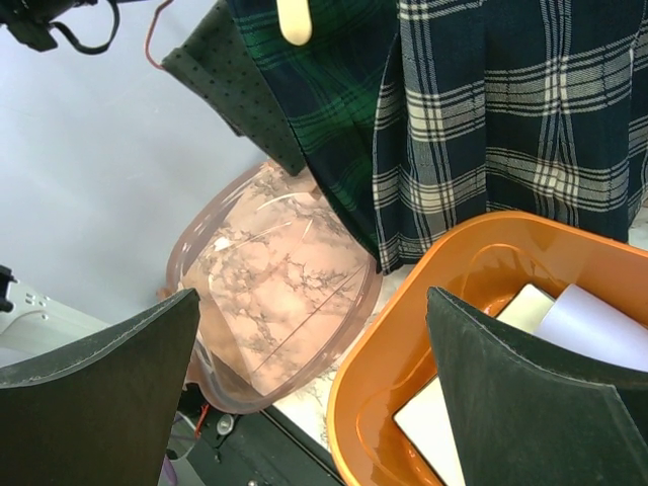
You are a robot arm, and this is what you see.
Q: Give me the depth of the surface at (243, 303). (Unit: metres)
A: About 0.730 m.
Q: How far off is the grey dotted skirt at (228, 71) from whoever took this picture in metres?
A: Around 0.442 m.
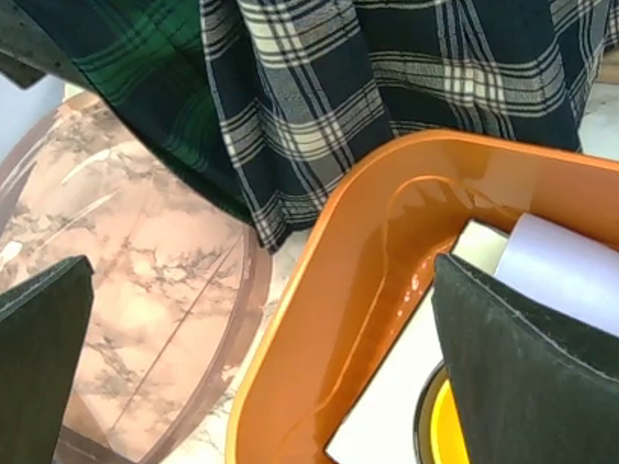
Q: Give me the depth of the orange bin at (310, 341). (Unit: metres)
A: About 0.417 m.
Q: How far off is the surface at (502, 79) from whoever took this picture in metres?
A: Around 0.321 m.
